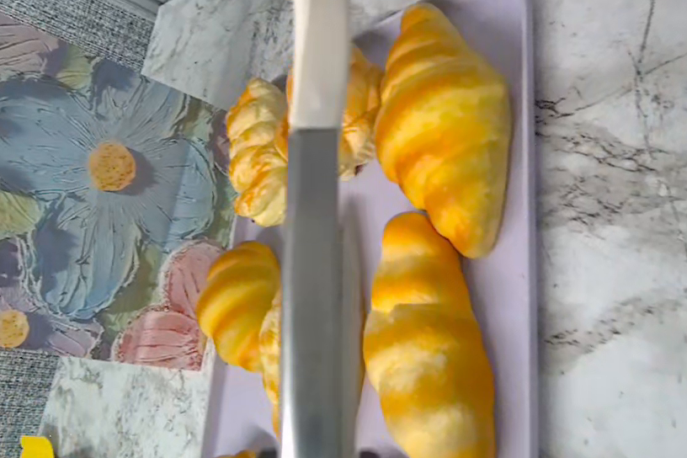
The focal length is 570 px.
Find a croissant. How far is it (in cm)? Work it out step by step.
Pixel: (446, 96)
Endpoints: (377, 122), (510, 138)
Size in the image = √((510 − 377)² + (138 − 122)²) = 134 px
Real size ≈ 6.8 cm
Depth = focal length × real size / size in the image = 570 × 6.8 / 134 = 28.9 cm
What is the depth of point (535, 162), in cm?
28.2
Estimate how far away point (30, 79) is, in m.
0.403
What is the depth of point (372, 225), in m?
0.357
